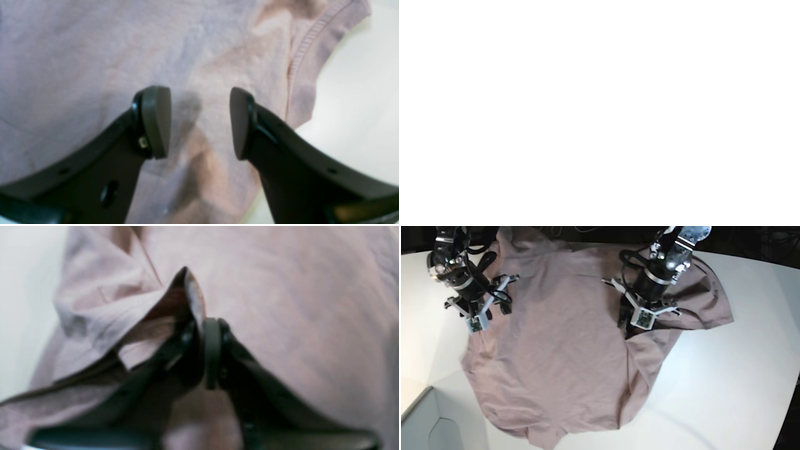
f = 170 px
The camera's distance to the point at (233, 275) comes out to 188 mm.
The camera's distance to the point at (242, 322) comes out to 168 mm.
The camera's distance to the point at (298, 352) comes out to 160 mm.
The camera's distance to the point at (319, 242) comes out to 214 mm.
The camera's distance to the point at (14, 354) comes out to 151 mm.
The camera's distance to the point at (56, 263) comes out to 189 mm.
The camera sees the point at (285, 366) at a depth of 155 mm.
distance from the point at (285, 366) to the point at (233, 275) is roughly 109 mm
